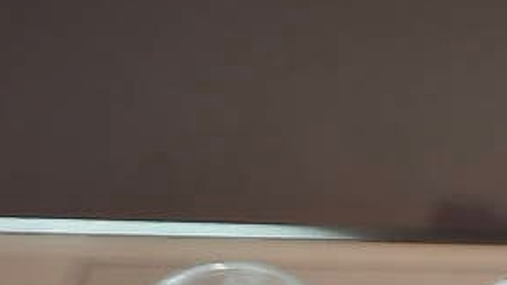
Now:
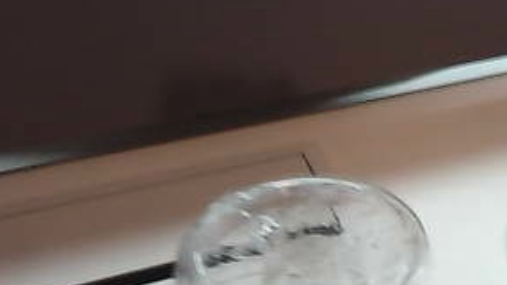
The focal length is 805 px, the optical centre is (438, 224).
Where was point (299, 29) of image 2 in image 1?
out of view
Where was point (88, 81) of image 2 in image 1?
[392, 191]
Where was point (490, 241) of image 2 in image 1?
out of view
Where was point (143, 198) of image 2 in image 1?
[407, 277]
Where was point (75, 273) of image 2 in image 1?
out of view
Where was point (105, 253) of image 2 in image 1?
out of view
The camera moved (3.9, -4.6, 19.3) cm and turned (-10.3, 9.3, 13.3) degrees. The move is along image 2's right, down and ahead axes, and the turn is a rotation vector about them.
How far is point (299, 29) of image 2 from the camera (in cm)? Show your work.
Same point in image 1: out of view, so can't triangulate
Estimated depth ≈ 53.2 cm
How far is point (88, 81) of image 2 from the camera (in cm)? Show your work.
Same point in image 1: (392, 191)
Lens distortion: small
Corrected for the turn = (392, 191) rotated by (10.3, -9.3, -13.3) degrees = (233, 70)
Shift in x = 233 - 88 = 145 px
Pixels from centre = 233 - 438 = -205 px
Depth = (focal length * move right - pixels from centre * move ahead) / shift = (805 * 3.9 - (-205) * 19.3) / 145 = (3139.5 - (-3956.5)) / 145 = 7096 / 145 = 48.9 cm
